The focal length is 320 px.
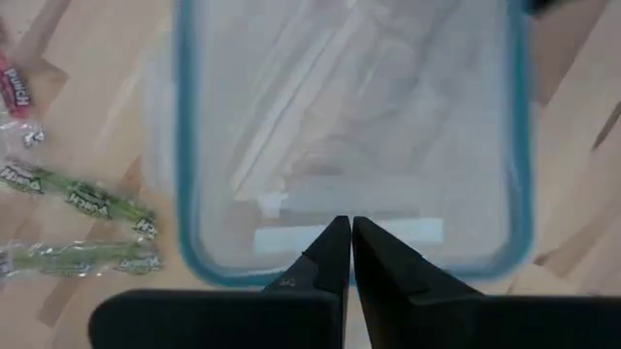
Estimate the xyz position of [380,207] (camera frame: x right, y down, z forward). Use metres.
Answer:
(0.052, 0.023, 0.240)

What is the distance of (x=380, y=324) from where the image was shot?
0.237 feet

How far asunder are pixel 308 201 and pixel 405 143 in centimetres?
8.7

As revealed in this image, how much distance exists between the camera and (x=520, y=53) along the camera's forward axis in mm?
248

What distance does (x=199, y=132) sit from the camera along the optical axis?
9.24 inches

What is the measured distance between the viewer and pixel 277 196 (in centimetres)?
23.7

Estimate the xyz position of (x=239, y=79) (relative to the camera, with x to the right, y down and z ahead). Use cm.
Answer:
(-5.6, -7.4, 23.8)

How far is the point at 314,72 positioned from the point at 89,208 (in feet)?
0.641

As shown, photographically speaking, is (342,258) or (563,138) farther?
(563,138)

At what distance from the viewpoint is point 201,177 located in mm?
234

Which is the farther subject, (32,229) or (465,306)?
(32,229)

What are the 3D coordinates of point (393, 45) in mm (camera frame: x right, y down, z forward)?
(63, -104, 244)

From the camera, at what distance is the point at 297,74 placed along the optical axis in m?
0.240

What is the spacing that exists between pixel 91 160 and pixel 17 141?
0.054 m

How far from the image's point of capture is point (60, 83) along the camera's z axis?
0.229 meters

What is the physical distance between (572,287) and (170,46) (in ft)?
1.192

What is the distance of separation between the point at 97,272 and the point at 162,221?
5.9 centimetres

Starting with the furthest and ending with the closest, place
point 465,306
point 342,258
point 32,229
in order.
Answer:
point 32,229, point 342,258, point 465,306

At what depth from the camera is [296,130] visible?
0.239 metres

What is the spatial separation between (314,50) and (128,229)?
193mm

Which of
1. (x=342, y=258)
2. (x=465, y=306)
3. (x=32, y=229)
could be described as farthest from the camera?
(x=32, y=229)

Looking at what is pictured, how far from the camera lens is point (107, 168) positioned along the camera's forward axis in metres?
0.230

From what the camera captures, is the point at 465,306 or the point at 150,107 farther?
the point at 150,107
